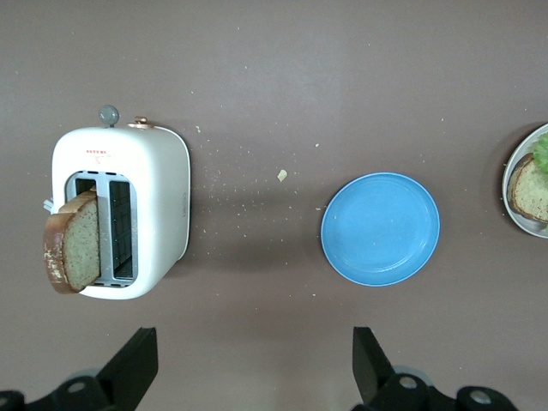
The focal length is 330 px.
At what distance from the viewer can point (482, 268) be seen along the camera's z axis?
1.922ft

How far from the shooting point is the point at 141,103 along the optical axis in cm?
53.3

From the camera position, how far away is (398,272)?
0.576 m

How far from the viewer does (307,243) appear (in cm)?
58.1

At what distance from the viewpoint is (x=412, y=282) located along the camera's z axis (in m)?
0.594

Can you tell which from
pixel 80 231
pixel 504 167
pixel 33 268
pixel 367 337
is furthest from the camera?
pixel 33 268

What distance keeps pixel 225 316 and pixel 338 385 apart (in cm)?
26.3

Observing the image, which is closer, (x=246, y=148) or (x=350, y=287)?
(x=246, y=148)

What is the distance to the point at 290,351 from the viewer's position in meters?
0.629

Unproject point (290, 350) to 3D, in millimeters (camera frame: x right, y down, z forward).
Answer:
(31, 277, 629)

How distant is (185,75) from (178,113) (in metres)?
0.059

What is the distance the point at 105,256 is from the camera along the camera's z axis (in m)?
0.426

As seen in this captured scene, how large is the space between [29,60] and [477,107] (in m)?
0.711

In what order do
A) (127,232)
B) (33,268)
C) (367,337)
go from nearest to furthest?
1. (367,337)
2. (127,232)
3. (33,268)

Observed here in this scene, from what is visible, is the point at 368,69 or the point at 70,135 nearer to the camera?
the point at 70,135

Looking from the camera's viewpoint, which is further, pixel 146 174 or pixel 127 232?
pixel 127 232

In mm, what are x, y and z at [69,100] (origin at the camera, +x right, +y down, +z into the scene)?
(-330, -168, 534)

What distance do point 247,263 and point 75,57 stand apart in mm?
432

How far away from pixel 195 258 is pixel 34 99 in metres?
0.365

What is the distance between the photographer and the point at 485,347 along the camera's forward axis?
62.0 cm

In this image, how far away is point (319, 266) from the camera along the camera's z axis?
59.0 cm

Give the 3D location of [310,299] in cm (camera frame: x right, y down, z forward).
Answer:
(6.6, 17.2, 60.5)

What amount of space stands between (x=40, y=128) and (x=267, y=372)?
1.945ft
